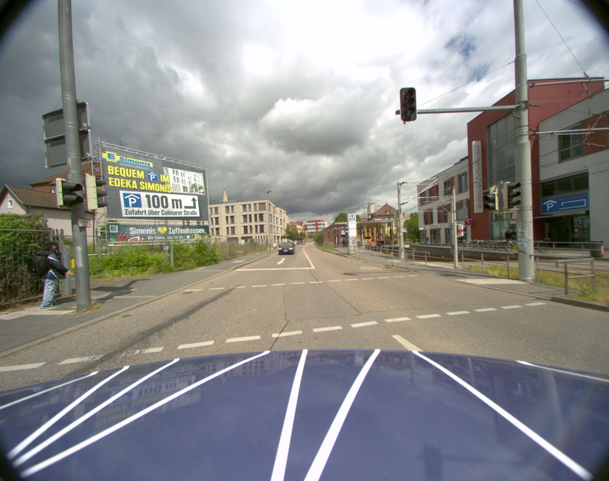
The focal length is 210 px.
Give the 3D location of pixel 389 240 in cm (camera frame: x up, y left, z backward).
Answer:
(54, -1914, -4873)

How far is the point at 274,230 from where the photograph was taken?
70.6 m

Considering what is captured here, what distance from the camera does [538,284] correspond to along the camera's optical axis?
6.78 meters

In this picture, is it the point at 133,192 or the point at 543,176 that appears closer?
the point at 133,192

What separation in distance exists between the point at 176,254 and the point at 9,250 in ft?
21.2

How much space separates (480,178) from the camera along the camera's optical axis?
86.1ft

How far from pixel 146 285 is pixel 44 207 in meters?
18.5

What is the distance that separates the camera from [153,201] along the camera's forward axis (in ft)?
45.5

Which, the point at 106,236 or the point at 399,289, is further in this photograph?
the point at 106,236

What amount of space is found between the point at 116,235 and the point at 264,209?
53355mm

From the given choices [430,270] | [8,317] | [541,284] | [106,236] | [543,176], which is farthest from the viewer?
[106,236]

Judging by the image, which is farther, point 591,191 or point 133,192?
point 591,191

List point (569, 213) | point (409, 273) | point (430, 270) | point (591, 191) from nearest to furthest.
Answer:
point (409, 273), point (430, 270), point (591, 191), point (569, 213)

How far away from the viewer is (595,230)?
17.2 metres

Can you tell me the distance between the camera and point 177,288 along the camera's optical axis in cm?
796

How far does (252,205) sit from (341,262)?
180ft

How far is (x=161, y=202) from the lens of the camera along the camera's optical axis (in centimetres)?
1426

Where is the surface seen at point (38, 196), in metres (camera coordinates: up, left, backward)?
(3.98, 23.09, -18.50)

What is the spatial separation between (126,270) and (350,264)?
12781mm

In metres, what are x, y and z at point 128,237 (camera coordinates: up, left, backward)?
(0.34, 10.77, -12.99)

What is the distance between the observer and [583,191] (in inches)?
703

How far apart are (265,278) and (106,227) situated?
28784 mm

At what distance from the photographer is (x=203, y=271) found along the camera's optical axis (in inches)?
476
